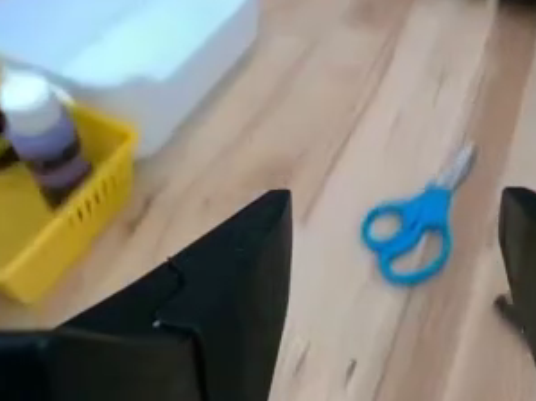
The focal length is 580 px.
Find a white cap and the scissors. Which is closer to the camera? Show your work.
White cap: pixel (29, 102), depth ≈ 29.9 cm
Scissors: pixel (418, 212), depth ≈ 38.0 cm
Depths: 29.9 < 38.0
Answer: white cap
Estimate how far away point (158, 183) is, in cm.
39.2
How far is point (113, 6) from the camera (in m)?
0.503
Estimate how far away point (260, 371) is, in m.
0.081
